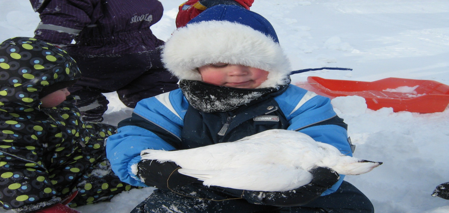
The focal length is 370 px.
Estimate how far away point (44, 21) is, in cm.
98.6
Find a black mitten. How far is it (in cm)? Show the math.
Position in the image: (292, 195)
Opposite edges: (220, 190), (339, 179)
Apparent size = √((339 − 220)² + (190 − 179)²) = 120 px
Real size ≈ 18.1 cm
Depth = focal length × real size / apparent size = 370 × 18.1 / 120 = 55.8 cm
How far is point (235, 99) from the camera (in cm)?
71.9
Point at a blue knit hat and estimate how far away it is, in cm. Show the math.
Position in the image: (226, 44)
Opposite edges: (166, 41), (281, 48)
Apparent size = √((281 − 166)² + (48 − 41)²) = 115 px
Real size ≈ 22.9 cm
Depth = focal length × real size / apparent size = 370 × 22.9 / 115 = 73.7 cm
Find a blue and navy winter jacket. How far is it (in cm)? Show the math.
Position in the image: (205, 128)
Opposite edges: (108, 139), (341, 119)
Apparent size = √((341 − 108)² + (139 − 119)²) = 234 px
Real size ≈ 47.0 cm
Depth = focal length × real size / apparent size = 370 × 47.0 / 234 = 74.3 cm
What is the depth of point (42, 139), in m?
0.774
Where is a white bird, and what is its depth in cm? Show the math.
Position in the image: (261, 161)
Opposite edges: (142, 158), (381, 163)
Apparent size = √((381 − 142)² + (163 − 158)²) = 239 px
Real size ≈ 36.7 cm
Depth = focal length × real size / apparent size = 370 × 36.7 / 239 = 56.8 cm
